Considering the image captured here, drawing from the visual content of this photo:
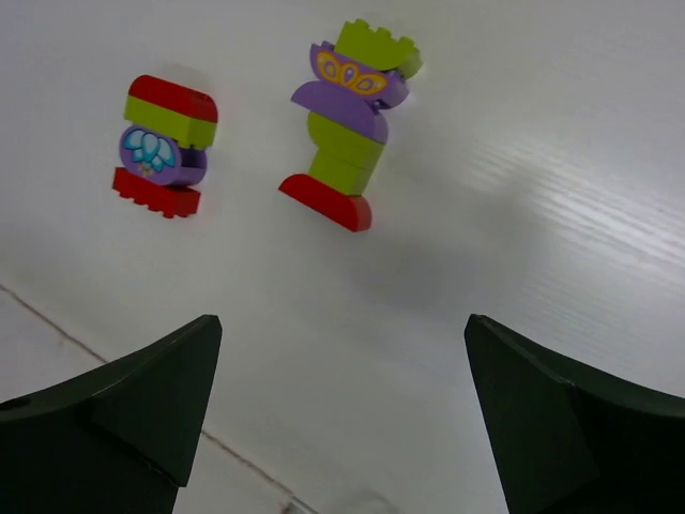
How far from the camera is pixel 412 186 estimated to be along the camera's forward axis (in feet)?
0.94

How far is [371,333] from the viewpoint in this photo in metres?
0.31

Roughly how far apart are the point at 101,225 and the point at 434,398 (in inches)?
13.20

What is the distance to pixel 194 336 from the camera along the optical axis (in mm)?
123

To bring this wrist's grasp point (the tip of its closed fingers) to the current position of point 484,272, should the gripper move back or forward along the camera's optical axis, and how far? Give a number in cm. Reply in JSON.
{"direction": "forward", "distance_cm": 12.9}

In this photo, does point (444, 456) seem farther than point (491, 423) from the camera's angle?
Yes

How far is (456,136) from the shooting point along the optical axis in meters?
0.27

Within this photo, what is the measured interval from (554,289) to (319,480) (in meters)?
0.24

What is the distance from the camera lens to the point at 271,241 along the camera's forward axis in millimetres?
331

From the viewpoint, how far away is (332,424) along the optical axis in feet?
1.10

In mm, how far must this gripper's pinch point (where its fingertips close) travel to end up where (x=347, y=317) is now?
170

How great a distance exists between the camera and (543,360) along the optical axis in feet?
0.32

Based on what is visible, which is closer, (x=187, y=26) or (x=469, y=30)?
(x=469, y=30)

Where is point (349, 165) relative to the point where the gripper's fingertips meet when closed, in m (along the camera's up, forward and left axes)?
(0.083, 0.119, -0.002)

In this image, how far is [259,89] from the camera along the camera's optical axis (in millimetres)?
316

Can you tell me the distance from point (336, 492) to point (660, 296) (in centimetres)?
27.6

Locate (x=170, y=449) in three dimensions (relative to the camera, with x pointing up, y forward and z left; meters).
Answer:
(-0.047, 0.105, 0.045)

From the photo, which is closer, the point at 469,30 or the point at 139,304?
the point at 469,30

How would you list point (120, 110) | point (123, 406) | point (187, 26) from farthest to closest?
point (120, 110)
point (187, 26)
point (123, 406)

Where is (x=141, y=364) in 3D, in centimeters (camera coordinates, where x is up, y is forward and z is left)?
(-2.4, 9.7, 4.8)

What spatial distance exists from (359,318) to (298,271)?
0.06m

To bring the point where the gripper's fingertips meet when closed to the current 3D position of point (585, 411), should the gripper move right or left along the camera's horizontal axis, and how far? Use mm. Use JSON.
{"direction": "right", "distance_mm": 45}

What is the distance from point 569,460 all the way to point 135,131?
1.151 ft

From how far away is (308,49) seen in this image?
29.8 centimetres

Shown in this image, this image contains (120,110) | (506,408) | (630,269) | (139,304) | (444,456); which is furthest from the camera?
(139,304)

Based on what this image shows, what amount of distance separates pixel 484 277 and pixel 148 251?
288 mm

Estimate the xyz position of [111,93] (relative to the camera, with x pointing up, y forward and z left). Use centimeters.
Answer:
(14.8, 36.5, 20.9)
